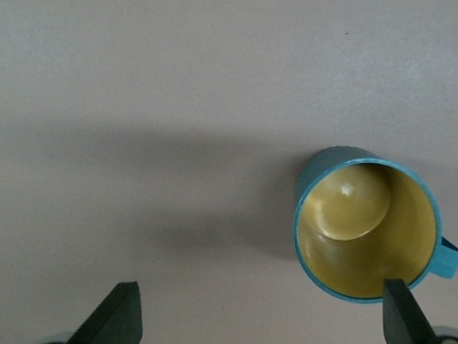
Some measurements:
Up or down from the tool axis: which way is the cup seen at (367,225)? down
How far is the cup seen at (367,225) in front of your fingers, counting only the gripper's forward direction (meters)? 0.140 meters
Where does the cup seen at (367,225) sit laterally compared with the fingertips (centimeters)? 7.1 centimeters right
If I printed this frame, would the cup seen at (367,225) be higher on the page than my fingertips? yes
